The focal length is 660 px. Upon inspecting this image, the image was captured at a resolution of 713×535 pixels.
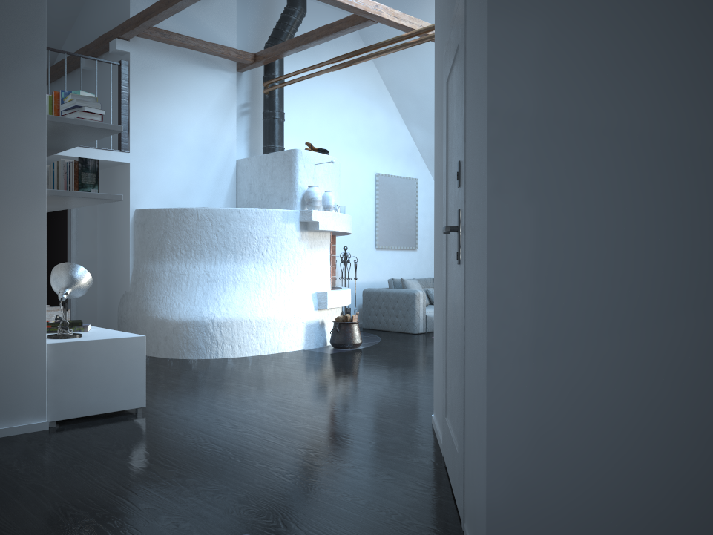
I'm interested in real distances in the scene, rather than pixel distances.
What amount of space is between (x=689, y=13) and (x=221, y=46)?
719 centimetres

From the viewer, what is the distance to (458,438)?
8.46ft

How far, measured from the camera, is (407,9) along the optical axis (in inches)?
367

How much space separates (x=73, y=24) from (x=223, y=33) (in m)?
2.08

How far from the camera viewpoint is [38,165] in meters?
3.87

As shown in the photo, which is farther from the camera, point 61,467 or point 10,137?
point 10,137

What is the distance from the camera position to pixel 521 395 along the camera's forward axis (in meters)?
1.78

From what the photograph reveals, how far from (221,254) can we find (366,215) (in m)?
3.53

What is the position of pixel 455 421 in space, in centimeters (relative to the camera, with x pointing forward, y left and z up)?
(281, -42, -66)

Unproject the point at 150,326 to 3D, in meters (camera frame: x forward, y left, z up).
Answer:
(6.97, 2.18, -0.63)

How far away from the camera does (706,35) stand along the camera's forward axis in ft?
4.72

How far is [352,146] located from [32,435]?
23.3 ft

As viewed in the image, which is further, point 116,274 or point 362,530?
point 116,274

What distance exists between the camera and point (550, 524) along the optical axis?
1.72 meters

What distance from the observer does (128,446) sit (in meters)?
3.55

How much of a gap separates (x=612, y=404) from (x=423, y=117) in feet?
30.7

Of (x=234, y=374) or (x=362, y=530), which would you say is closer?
(x=362, y=530)

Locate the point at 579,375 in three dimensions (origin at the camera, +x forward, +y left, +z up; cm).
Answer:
(166, -56, -27)

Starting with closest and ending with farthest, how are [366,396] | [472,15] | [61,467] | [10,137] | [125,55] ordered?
[472,15]
[61,467]
[10,137]
[366,396]
[125,55]

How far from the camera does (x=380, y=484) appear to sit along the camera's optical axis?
2.94m

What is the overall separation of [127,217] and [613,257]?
6.75 metres

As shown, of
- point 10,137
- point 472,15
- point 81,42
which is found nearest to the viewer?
point 472,15

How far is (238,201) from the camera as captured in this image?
839cm
